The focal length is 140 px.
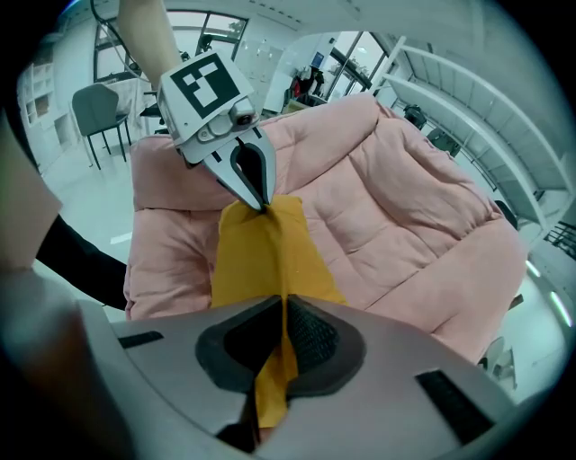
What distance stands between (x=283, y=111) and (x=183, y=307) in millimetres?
4165

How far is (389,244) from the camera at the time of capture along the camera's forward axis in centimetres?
24.9

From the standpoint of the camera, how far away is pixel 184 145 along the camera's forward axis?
108 mm

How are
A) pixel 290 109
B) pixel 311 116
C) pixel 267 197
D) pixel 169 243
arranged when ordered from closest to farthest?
pixel 267 197 < pixel 169 243 < pixel 311 116 < pixel 290 109

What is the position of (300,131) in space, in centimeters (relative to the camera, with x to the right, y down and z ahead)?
(3.4, -24.8, 30.9)

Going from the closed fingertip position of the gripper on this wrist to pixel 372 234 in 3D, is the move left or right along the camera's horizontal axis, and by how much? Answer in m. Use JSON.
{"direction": "right", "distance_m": 0.201}

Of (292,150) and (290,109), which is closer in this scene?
(292,150)

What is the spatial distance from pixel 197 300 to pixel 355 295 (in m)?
0.323

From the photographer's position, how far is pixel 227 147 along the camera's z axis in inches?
5.41

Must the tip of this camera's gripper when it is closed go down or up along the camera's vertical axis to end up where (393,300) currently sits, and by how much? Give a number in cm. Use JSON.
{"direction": "down", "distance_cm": 7.6}

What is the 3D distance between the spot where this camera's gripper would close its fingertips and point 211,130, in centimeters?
16.8

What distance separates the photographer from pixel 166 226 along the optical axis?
25.8 cm

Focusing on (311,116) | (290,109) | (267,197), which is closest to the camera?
(267,197)

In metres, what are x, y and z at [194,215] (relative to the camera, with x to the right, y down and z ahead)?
(-0.239, -0.032, 0.314)

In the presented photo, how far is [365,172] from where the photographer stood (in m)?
0.305

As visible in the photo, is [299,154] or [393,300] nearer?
[393,300]

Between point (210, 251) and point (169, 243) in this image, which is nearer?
point (169, 243)

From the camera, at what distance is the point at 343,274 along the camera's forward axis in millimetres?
274

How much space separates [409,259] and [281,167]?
0.365m

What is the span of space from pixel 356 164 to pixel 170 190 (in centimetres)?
46.6

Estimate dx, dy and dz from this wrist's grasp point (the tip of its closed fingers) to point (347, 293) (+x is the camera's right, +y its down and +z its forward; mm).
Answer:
(131, 82, 143)

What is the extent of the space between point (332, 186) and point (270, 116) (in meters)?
3.756

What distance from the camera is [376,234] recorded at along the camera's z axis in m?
0.276

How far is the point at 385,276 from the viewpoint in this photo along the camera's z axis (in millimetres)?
229

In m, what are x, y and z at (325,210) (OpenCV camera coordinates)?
(0.101, -0.045, 0.352)

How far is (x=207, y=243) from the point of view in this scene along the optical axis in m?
0.324

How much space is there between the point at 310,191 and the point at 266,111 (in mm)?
3883
